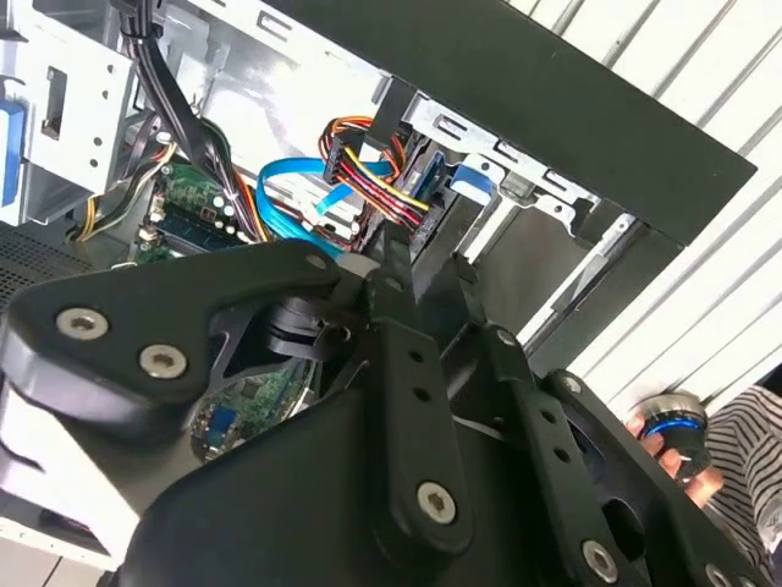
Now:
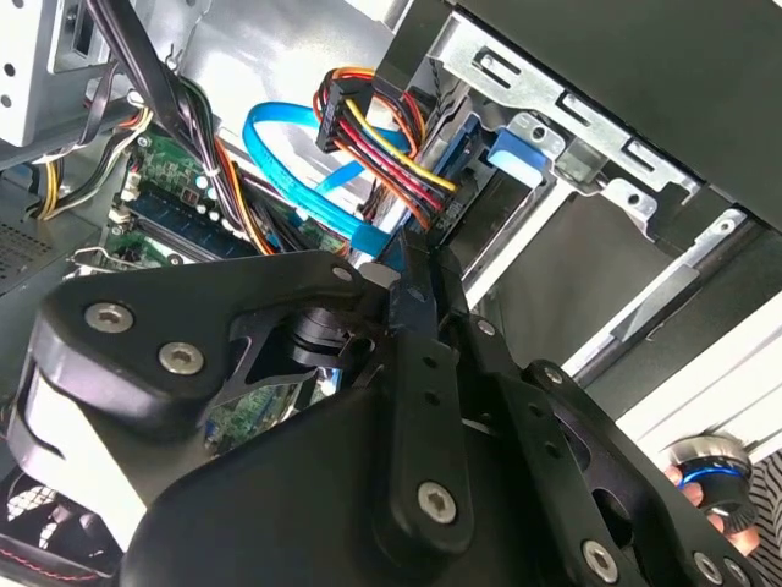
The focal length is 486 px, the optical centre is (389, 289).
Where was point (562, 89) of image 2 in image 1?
[497, 139]
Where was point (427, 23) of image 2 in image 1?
[400, 100]
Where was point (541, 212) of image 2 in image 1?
[493, 220]
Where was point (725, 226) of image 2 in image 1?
[621, 226]
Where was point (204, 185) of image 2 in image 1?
[220, 203]
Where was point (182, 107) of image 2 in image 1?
[208, 146]
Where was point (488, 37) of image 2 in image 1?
[442, 108]
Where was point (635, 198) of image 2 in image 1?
[559, 208]
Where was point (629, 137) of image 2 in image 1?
[547, 169]
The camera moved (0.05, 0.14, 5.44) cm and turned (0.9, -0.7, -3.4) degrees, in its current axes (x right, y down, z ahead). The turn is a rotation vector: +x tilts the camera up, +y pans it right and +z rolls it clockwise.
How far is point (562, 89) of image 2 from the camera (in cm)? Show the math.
Match in image 1: (497, 139)
Lens distortion: small
With the camera's turn undone = (497, 139) rotated by (-0.9, 0.7, 3.4) degrees = (511, 154)
Parallax in y = 154 - 89 = 65 px
Pixels from centre = 154 - 289 = -135 px
Depth = (focal length * move down - pixels from centre * move ahead) / parallax = (486 * 0.14 - (-135) * 5.44) / 65 = (68.04 - (-734.4)) / 65 = 802.44 / 65 = 12.3 cm
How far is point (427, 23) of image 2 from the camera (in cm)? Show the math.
Match in image 1: (400, 100)
Lens distortion: small
With the camera's turn undone = (400, 100) rotated by (-0.9, 0.7, 3.4) degrees = (417, 110)
Parallax in y = 110 - 23 = 87 px
Pixels from centre = 110 - 289 = -179 px
Depth = (focal length * move down - pixels from centre * move ahead) / parallax = (486 * 0.14 - (-179) * 5.44) / 87 = (68.04 - (-973.76)) / 87 = 1041.8 / 87 = 12.0 cm
